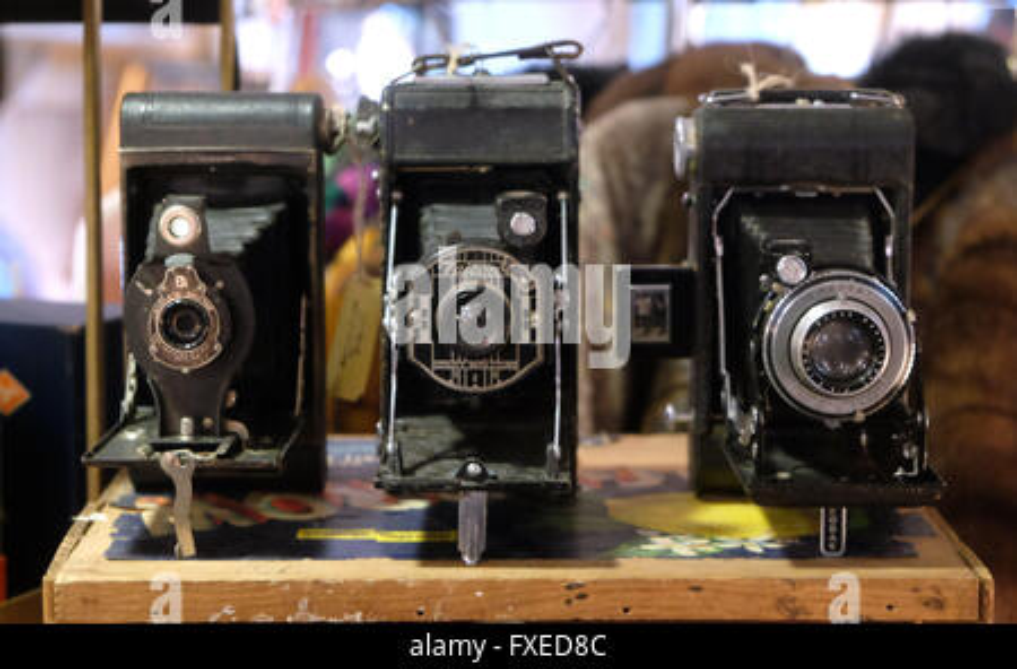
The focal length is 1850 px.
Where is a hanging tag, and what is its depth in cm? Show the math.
Pixel: (355, 337)
Edges: (344, 398), (367, 274)
Size in pixels = √((367 − 344)² + (398 − 274)²) = 126 px
Actual size ≈ 5.8 cm
Depth = focal length × actual size / size in pixels = 1850 × 5.8 / 126 = 85.2 cm
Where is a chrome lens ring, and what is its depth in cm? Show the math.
Pixel: (846, 306)
Edges: (765, 369), (909, 319)
Size in pixels = √((909 − 765)² + (369 − 319)²) = 152 px
Actual size ≈ 5.9 cm
Depth = focal length × actual size / size in pixels = 1850 × 5.9 / 152 = 71.8 cm
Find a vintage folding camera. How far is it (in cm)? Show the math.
Pixel: (477, 285)
Edges: (473, 561), (482, 77)
Size in pixels = √((482 − 473)² + (561 − 77)²) = 484 px
Actual size ≈ 19.5 cm
Depth = focal length × actual size / size in pixels = 1850 × 19.5 / 484 = 74.5 cm
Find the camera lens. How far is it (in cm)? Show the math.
Pixel: (844, 351)
Edges: (812, 380), (873, 324)
Size in pixels = √((873 − 812)² + (380 − 324)²) = 83 px
Actual size ≈ 3.2 cm
Depth = focal length × actual size / size in pixels = 1850 × 3.2 / 83 = 71.3 cm
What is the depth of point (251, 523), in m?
0.774
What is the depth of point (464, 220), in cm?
75.8
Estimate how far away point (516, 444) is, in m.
0.745
